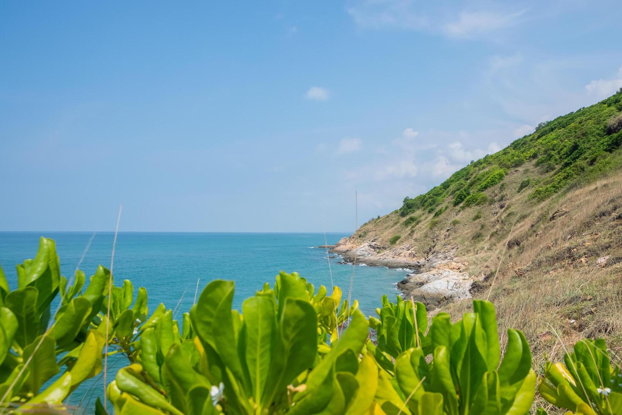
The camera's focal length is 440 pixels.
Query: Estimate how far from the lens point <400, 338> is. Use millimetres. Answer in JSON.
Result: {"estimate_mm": 622}
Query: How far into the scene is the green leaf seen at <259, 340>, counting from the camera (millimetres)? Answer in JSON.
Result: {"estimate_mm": 515}
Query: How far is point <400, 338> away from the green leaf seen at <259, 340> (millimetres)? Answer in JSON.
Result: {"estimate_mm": 218}
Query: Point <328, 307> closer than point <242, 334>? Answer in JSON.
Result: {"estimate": false}
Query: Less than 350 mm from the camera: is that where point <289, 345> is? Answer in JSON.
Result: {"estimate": false}
